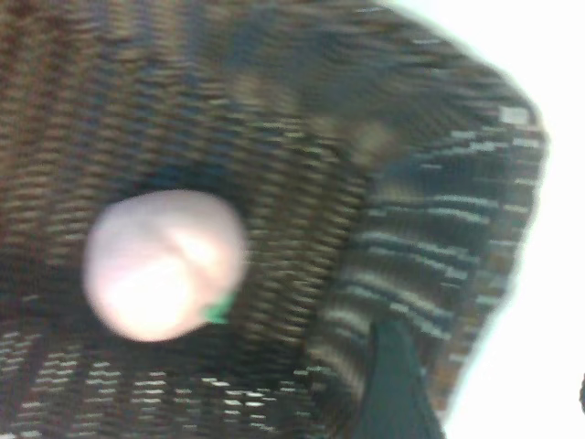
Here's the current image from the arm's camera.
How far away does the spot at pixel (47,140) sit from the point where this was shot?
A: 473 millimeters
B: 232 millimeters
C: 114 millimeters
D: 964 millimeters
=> B
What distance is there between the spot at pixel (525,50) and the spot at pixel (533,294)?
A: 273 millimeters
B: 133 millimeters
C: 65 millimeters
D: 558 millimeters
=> B
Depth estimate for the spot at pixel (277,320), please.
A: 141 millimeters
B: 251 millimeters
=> B
